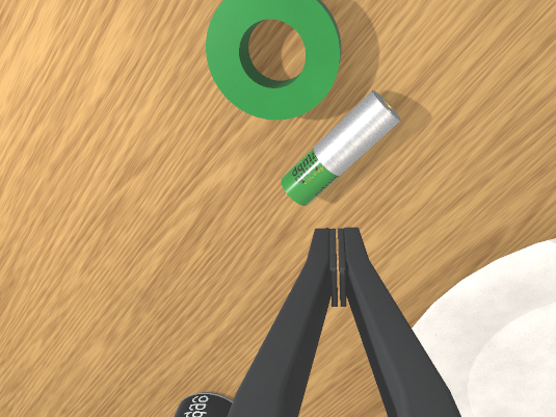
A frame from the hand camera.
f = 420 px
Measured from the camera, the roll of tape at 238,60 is 20.1 centimeters away.
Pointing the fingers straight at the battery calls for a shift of 0.3 centimeters to the right and 0.2 centimeters up.
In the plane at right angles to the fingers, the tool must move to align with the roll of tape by 4.6 centimeters to the left and 4.5 centimeters up.
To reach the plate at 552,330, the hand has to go right.
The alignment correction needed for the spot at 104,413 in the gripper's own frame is 18.2 centimeters to the left and 23.8 centimeters down.
